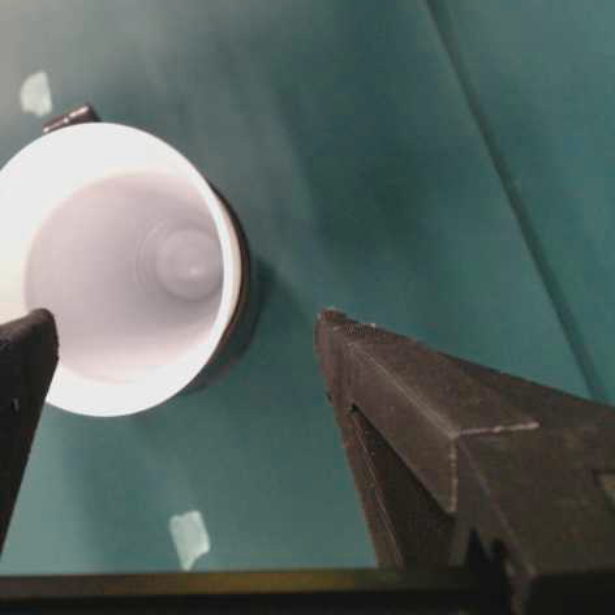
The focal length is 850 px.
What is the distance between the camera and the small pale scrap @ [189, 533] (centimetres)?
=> about 31.2 centimetres
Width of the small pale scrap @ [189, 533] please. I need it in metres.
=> about 0.013 metres
